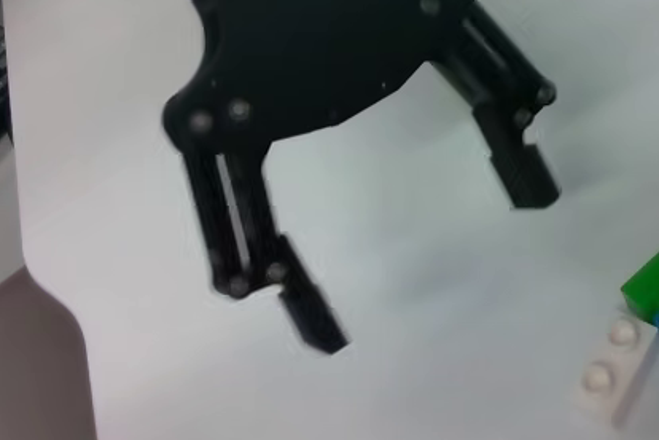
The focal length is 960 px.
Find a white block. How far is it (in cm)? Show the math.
Position in the image: (615, 372)
Edge pixels: (594, 412), (642, 322)
Span in pixels = sqrt((642 - 594)^2 + (412 - 322)^2) = 102 px
Actual span ≈ 3.1 cm
Depth = focal length * actual span / span in pixels = 960 * 3.1 / 102 = 29.2 cm
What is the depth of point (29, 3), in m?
0.53
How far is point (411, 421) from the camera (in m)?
0.31
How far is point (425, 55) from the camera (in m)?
0.23
